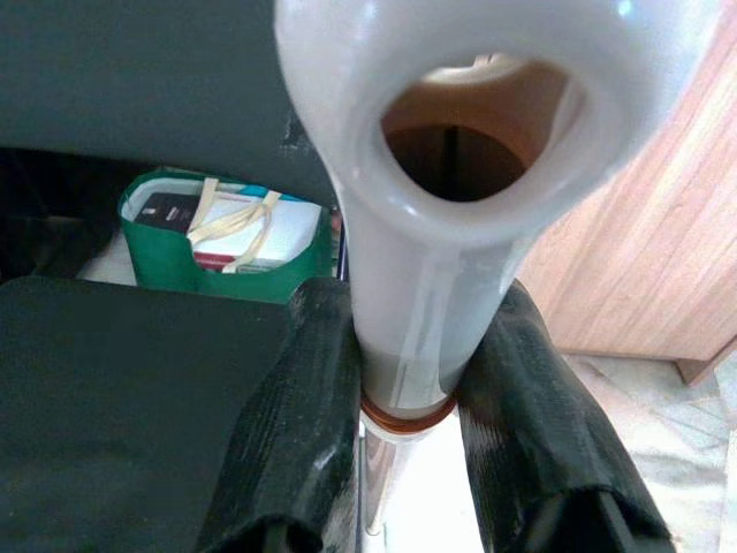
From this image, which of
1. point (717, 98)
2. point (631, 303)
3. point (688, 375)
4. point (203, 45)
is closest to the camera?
point (203, 45)

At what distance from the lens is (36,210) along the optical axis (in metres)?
0.927

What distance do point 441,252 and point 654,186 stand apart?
2.254 ft

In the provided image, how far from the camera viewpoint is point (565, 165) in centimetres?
5.8

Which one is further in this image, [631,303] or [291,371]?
[631,303]

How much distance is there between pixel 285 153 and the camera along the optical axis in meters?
0.340

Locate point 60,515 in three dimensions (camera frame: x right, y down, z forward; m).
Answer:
(-0.229, 0.175, 0.343)

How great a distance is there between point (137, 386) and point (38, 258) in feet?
2.123

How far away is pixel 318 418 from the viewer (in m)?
0.060

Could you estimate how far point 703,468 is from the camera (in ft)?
2.756

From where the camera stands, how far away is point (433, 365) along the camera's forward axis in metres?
0.073

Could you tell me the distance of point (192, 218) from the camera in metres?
0.843

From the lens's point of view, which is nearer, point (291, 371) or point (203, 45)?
point (291, 371)

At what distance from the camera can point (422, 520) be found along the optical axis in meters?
0.741

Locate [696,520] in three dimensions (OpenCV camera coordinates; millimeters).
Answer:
(533, 402, 776)

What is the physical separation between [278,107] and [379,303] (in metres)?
0.297

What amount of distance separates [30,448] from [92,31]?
0.321 m

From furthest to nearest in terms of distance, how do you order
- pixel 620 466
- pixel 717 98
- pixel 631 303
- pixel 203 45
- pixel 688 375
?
pixel 688 375 > pixel 631 303 > pixel 717 98 > pixel 203 45 > pixel 620 466

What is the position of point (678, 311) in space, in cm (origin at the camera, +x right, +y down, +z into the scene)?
(52.3, 6.0, 80.2)

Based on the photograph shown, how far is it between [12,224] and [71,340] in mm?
588

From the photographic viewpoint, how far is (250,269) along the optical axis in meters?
0.775

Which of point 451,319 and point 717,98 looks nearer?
point 451,319

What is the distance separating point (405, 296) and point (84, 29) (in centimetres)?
37.0
